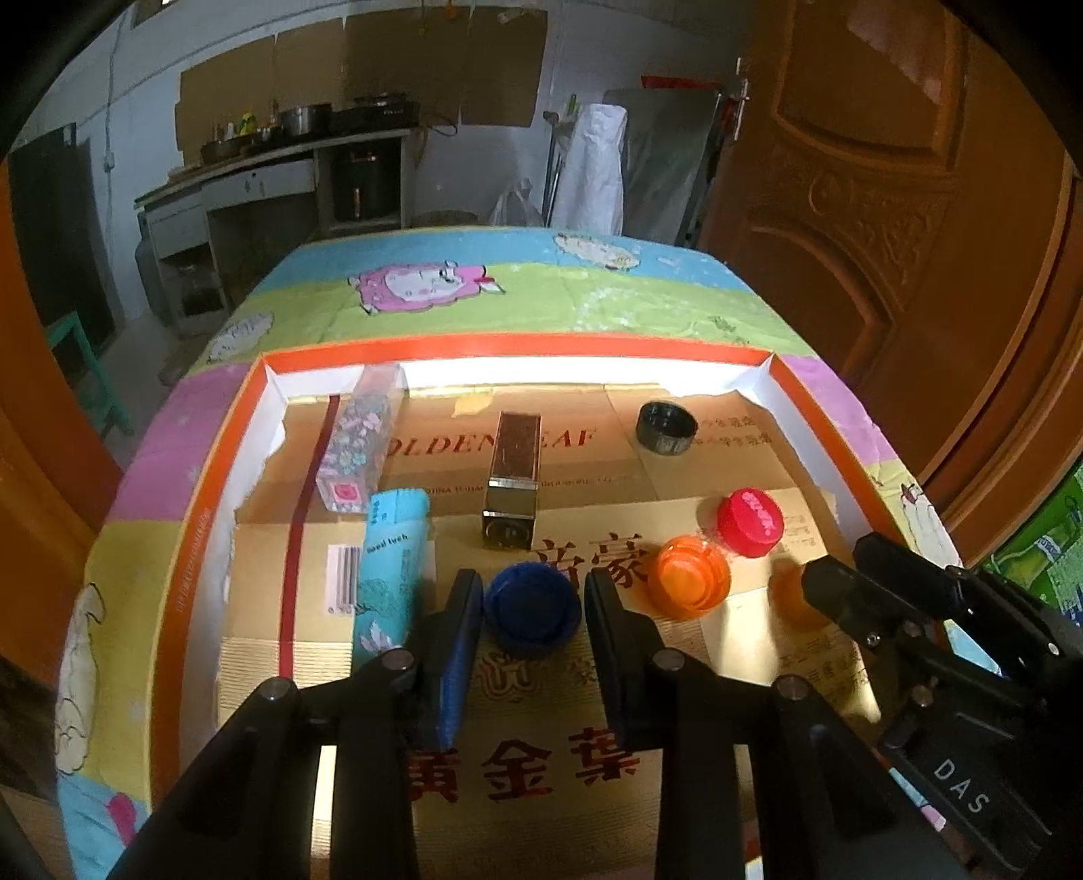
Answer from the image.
[request] Between the small dark-and-gold box @ (509, 508) and the round blue plastic bottle cap @ (532, 606), how far is it (cm)?
[reply] 3.3cm
[request] What does the round blue plastic bottle cap measure across (cm)?
[reply] 2.9cm
[request] From this photo, how wide is the small dark-and-gold box (cm)?
[reply] 1.7cm
[request] Tell me how far into the scene the small dark-and-gold box sits, measured from the camera. Report lengths in cm.
[reply] 13.8cm
[request] Estimate the distance between the camera and the round blue plastic bottle cap. Report lengths in cm.
[reply] 12.6cm
